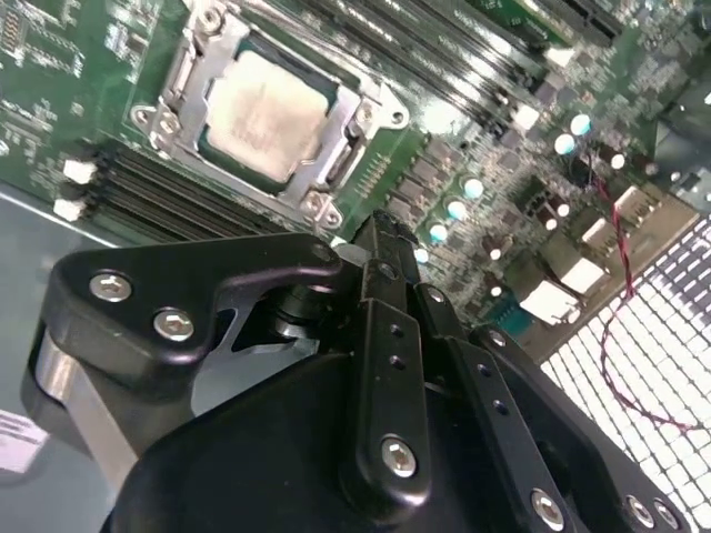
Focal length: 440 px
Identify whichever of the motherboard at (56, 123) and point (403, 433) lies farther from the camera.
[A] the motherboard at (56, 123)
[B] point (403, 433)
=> [A]
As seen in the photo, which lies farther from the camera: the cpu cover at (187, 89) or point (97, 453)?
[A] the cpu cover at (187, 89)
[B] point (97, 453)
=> [A]
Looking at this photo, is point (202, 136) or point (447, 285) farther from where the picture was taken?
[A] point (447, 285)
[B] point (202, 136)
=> [A]
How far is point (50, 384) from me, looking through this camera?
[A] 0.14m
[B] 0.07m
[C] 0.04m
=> [B]
